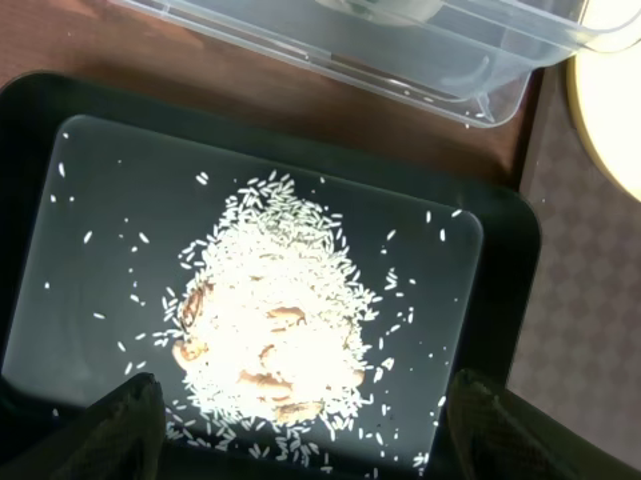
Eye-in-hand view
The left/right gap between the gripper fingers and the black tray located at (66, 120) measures 13 cm left.
